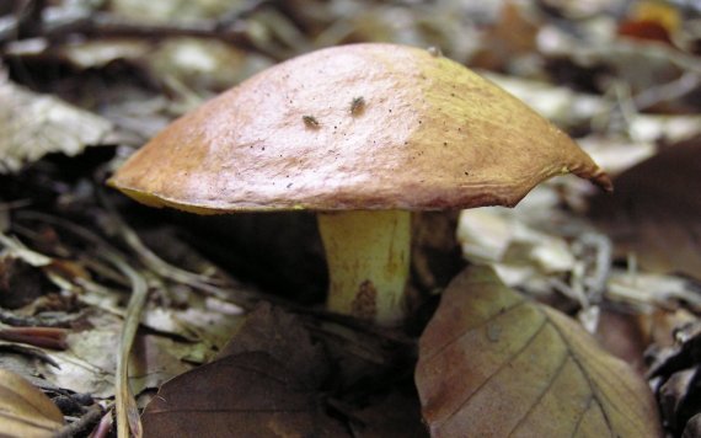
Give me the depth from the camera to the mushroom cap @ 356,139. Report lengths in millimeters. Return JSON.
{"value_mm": 154}
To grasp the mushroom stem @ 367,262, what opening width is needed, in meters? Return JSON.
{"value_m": 0.017}
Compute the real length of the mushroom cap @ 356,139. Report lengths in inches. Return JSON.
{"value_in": 3.1}
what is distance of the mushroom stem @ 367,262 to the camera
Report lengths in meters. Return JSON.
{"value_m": 0.190}
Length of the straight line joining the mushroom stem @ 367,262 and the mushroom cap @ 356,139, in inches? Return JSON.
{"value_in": 1.7}
